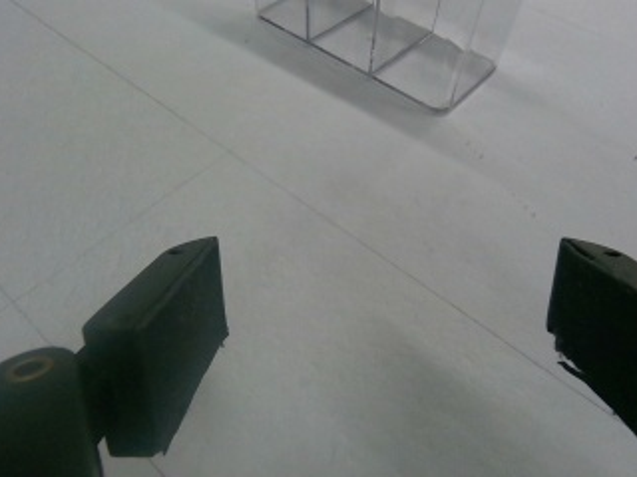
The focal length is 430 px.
Compute the depth of the spot at <586, 52> in camera coordinates.
Answer: 23.6 cm
Tell me which of the spot at <295, 215> and the spot at <12, 38> is more distant from the lens.
Answer: the spot at <12, 38>
For the spot at <347, 68> and the spot at <456, 221>, how much farther from the camera is the first?
Answer: 5.5 cm
From where this photo was taken, how far away is the spot at <536, 106>?
Answer: 20.8 cm
Please give distance of the spot at <536, 106> from the spot at <456, 221>.
Answer: 9.0 cm
How far is the spot at <586, 52> located from the spot at <295, 215>?
Answer: 20.1 cm
